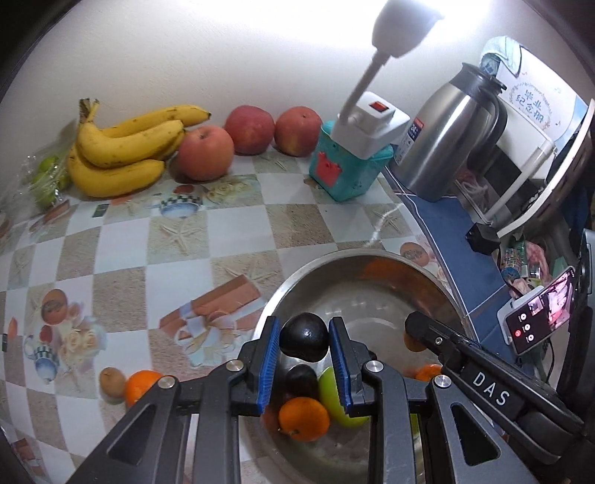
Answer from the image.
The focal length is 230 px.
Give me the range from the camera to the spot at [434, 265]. 276 millimeters
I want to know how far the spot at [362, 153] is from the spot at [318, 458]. 281 millimeters
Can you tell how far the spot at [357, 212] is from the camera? 292 millimeters
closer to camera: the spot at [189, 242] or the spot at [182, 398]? the spot at [182, 398]
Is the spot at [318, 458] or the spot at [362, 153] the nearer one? the spot at [318, 458]
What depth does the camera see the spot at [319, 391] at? 153 millimeters
